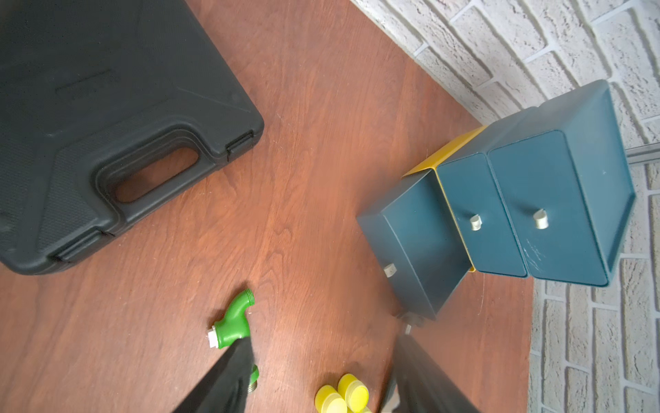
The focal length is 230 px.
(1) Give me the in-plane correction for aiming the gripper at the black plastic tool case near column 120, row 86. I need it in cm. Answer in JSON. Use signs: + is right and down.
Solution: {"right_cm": -17.8, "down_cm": -8.9}
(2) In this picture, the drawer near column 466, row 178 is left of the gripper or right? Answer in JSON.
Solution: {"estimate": "right"}
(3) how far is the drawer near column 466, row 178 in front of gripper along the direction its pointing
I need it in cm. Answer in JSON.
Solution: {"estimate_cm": 24.9}
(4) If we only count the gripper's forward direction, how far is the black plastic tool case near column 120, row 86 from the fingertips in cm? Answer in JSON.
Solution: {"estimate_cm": 16.3}
